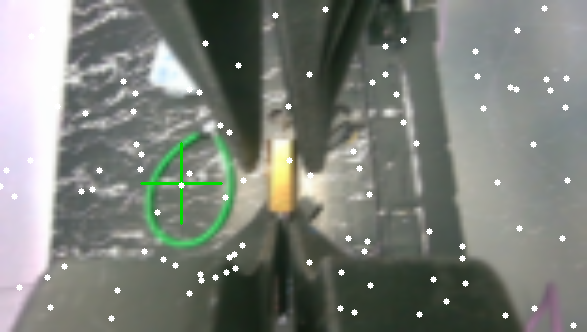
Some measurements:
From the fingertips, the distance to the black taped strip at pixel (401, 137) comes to 15.7 in.
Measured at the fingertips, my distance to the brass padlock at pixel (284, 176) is 1.7 in.
